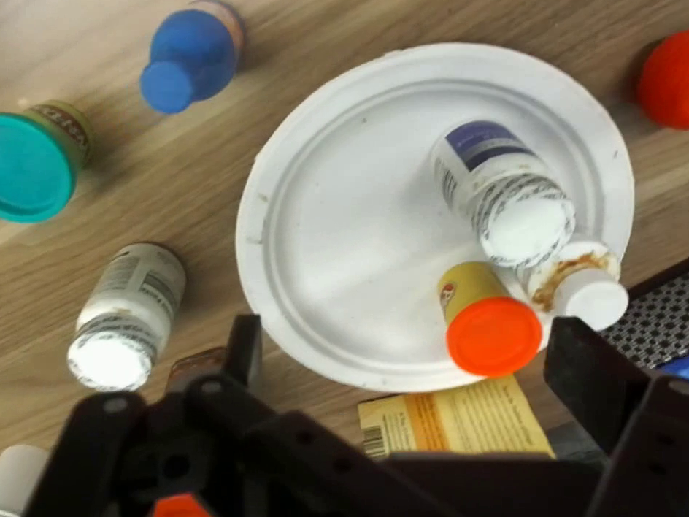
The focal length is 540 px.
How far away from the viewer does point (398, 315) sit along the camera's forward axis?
0.351m

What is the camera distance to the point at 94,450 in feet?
0.298

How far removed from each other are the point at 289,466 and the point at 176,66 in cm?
12.7

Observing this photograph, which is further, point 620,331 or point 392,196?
point 620,331

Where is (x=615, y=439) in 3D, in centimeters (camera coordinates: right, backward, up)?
(6.4, -13.2, -4.3)

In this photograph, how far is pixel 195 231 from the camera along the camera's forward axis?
310mm

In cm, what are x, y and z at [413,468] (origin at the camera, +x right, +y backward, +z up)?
(1.2, -9.4, -3.7)

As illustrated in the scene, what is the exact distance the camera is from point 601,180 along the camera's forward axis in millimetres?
291

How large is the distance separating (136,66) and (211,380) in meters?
0.206

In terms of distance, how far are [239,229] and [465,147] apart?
124mm

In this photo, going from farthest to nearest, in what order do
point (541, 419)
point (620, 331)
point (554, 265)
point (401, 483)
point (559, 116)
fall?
point (541, 419)
point (620, 331)
point (559, 116)
point (554, 265)
point (401, 483)

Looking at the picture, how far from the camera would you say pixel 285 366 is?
1.207 ft

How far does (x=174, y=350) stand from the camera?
35.3 centimetres

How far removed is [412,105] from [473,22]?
0.047 meters

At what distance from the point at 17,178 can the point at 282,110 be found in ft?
0.430

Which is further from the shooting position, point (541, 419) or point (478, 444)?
point (541, 419)

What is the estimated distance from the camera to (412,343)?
35.9cm

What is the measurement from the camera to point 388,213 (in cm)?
31.2

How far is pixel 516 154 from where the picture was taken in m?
0.242

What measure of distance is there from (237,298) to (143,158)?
0.103m

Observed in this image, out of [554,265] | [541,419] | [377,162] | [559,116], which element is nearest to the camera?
[554,265]

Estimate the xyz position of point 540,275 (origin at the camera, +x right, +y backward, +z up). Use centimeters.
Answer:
(8.8, -24.9, -0.8)

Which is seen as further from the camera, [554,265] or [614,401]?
[554,265]
